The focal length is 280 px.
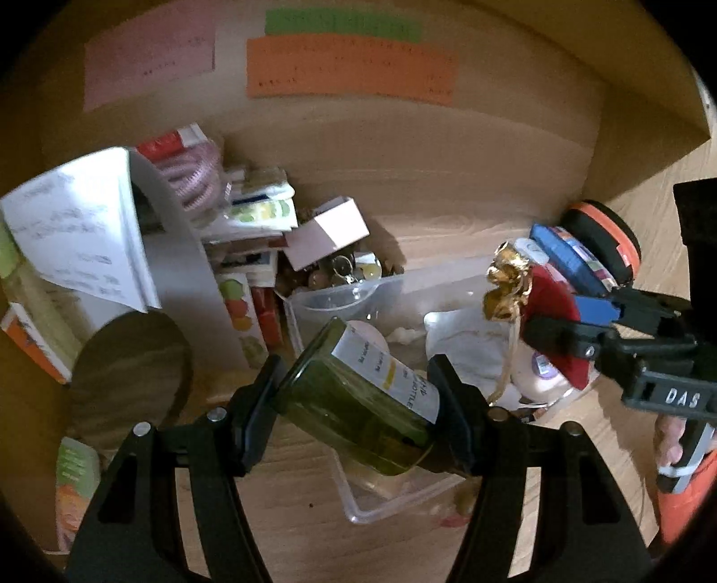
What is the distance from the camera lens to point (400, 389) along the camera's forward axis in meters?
0.08

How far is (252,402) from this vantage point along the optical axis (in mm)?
77

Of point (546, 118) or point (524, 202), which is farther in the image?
point (524, 202)

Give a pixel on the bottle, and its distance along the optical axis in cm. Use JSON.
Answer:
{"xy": [359, 399], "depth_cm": 7.5}

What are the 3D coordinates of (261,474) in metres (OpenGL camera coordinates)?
(-0.073, -0.137, -0.165)

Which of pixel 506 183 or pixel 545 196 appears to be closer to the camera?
pixel 506 183

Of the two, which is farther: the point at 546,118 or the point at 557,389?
the point at 546,118

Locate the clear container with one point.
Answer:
(390, 502)

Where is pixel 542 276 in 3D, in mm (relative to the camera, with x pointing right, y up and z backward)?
(91, 8, -115)

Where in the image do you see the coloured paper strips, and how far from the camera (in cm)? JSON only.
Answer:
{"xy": [350, 67], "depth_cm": 18.8}

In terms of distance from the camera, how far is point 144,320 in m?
0.12

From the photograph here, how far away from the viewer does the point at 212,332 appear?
0.18m

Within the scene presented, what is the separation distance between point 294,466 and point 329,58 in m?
0.34

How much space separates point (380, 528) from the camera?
0.14m

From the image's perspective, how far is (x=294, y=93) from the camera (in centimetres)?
19.4

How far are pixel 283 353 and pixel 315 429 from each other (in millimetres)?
179

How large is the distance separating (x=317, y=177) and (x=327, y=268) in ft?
0.31

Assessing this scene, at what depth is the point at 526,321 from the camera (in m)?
0.12

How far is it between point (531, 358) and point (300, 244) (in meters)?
0.21

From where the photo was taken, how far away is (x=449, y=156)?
0.899 feet
